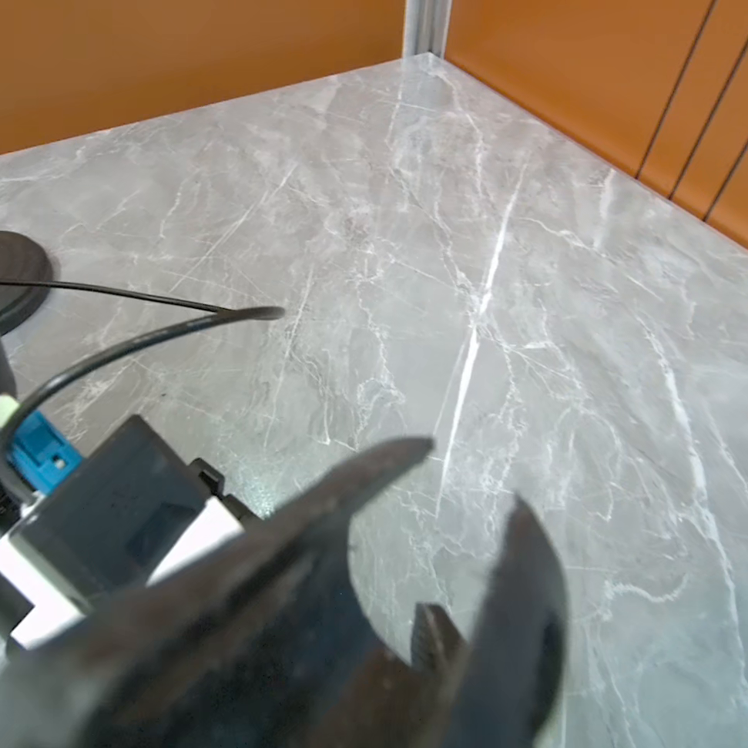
gripper pushed 7 inches where it points... still short of the black disc? -> Yes.
In which lateral direction, left or right, does the black disc sit relative to the gripper? -> Left.
